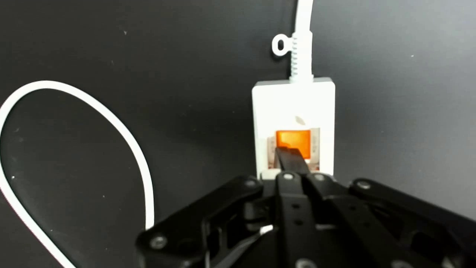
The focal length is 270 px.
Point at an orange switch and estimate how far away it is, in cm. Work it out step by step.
Location: (291, 139)
Edge pixels: (276, 144), (310, 144)
Span in the image = 310 - 276 = 34 px
Physical span ~ 2.2 cm
Depth = focal length * physical span / span in the image = 270 * 2.2 / 34 = 17.5 cm
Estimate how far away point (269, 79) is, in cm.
20.4
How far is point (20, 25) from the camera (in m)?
0.23
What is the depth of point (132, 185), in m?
0.26
